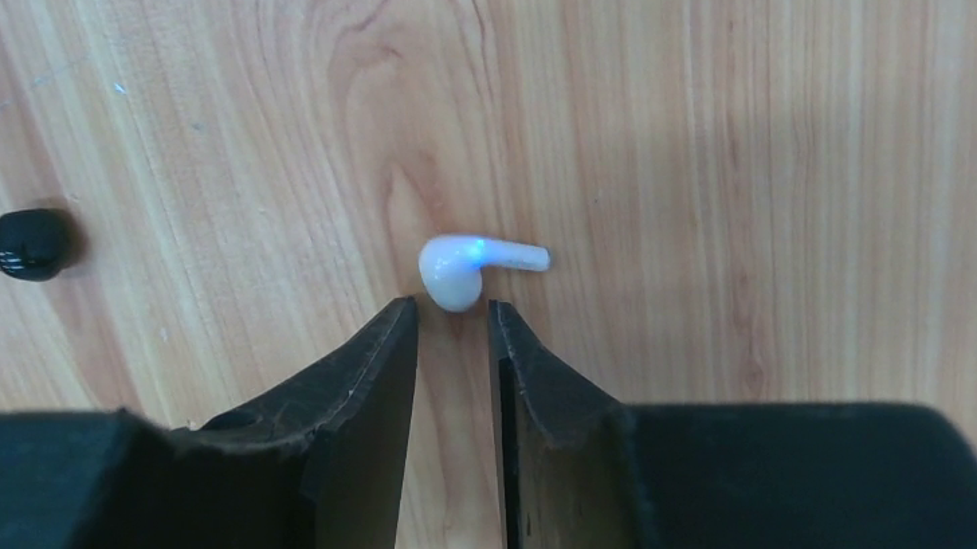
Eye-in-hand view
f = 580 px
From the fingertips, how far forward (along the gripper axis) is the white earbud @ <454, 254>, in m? 0.009 m
